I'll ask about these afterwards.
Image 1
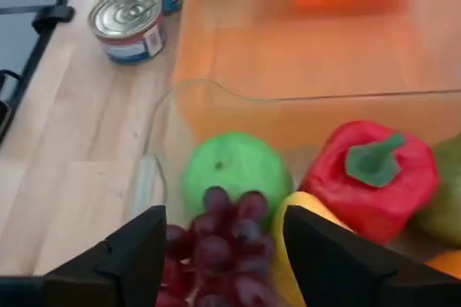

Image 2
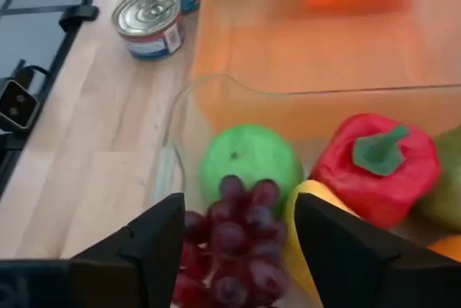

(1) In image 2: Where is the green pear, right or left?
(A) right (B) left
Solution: A
